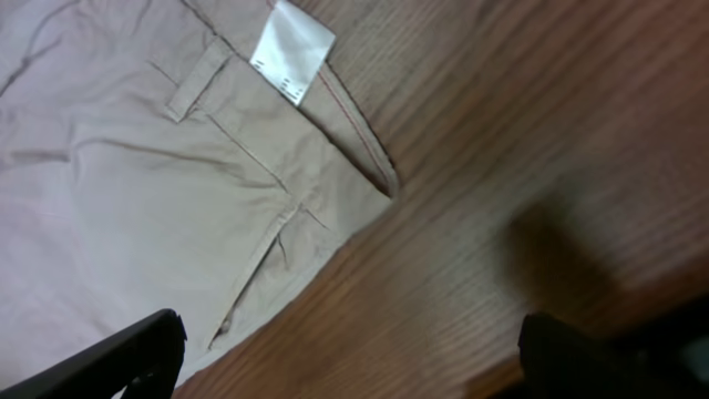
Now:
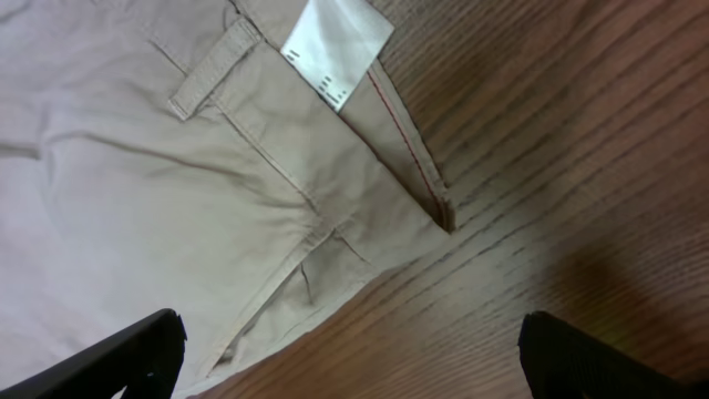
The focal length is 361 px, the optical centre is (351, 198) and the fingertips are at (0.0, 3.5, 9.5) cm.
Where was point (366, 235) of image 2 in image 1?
[324, 205]
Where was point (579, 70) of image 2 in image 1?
[487, 58]
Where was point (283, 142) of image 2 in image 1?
[255, 134]
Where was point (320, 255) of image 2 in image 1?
[291, 226]
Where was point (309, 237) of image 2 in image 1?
[282, 212]
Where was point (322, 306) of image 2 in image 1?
[298, 273]
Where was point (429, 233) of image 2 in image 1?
[372, 198]
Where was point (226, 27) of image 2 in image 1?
[206, 46]
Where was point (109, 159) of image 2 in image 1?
[121, 158]
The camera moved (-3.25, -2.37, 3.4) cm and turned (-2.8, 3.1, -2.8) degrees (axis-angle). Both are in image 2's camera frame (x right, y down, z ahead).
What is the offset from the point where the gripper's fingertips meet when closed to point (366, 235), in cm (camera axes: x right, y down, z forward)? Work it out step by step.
Match in image 1: (324, 205)
Lens distortion: small
With the camera's turn undone = (324, 205) rotated by (2.8, -3.1, 2.8) degrees = (304, 186)
Parallax in x = 304 - 366 = -62 px
Pixels from centre = 304 - 351 = -47 px
Depth = (focal length * move right - pixels from centre * move ahead) / parallax = (361 * (-3.25) - (-47) * 3.4) / (-62) = (-1173.25 - (-159.8)) / (-62) = -1013.45 / (-62) = 16.3 cm
Right of the camera = (x - centre x) * depth / focal length = (366 - 351) * 16.3 / 361 = 0.7 cm
Down from the camera = (y - centre y) * depth / focal length = (235 - 198) * 16.3 / 361 = 1.7 cm
From the fingertips = (right, down, depth) - fingertips = (0.7, 1.7, 16.3) - (0.0, 3.5, 9.5) = (0.7, -1.8, 6.8) cm
If I closed now, would that point be between the fingertips? no
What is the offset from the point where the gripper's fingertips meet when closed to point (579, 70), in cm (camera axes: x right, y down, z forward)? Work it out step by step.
Match in image 1: (487, 58)
Lens distortion: small
With the camera's turn undone = (487, 58) rotated by (2.8, -3.1, 2.8) degrees = (475, 47)
Parallax in x = 475 - 579 = -104 px
Pixels from centre = 475 - 351 = 124 px
Depth = (focal length * move right - pixels from centre * move ahead) / parallax = (361 * (-3.25) - 124 * 3.4) / (-104) = (-1173.25 - 421.6) / (-104) = -1594.85 / (-104) = 15.3 cm
Right of the camera ≈ 9.8 cm
Down from the camera ≈ -5.5 cm
From the fingertips = (right, down, depth) - fingertips = (9.8, -5.5, 15.3) - (0.0, 3.5, 9.5) = (9.8, -9.0, 5.8) cm
If I closed now, would that point be between the fingertips? no
